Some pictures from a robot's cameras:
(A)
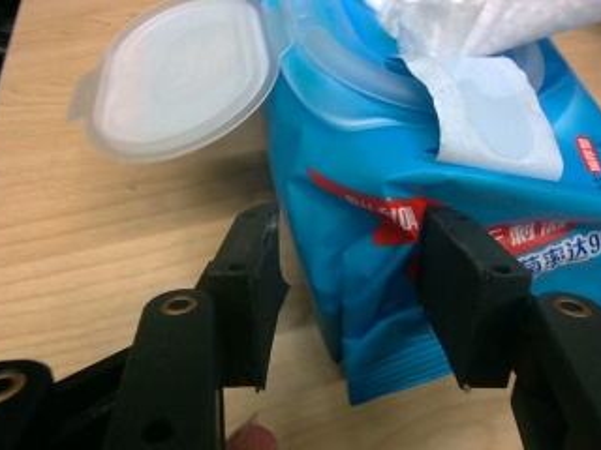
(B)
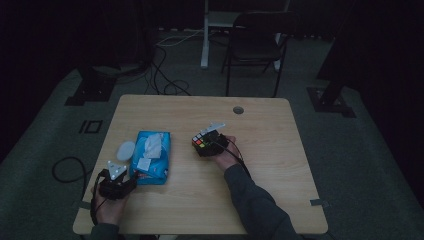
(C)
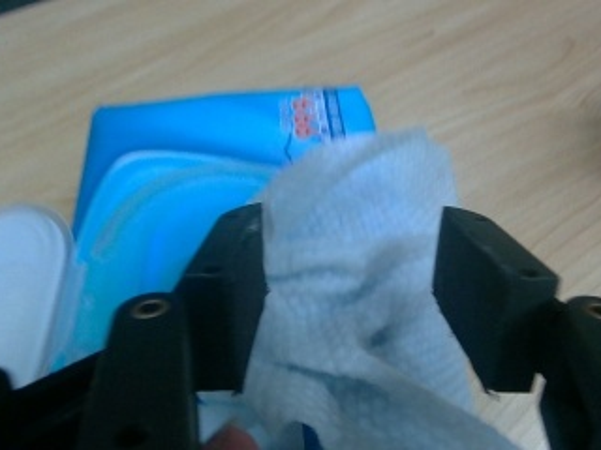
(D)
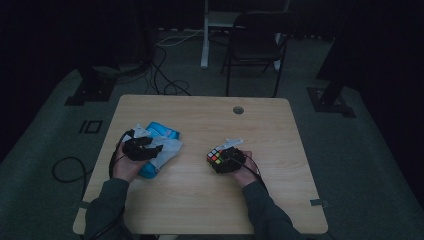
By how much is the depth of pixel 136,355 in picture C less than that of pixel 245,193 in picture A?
13.3 cm
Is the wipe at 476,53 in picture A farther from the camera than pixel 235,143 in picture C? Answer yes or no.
no
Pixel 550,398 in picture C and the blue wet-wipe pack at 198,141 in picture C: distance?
13.5 cm
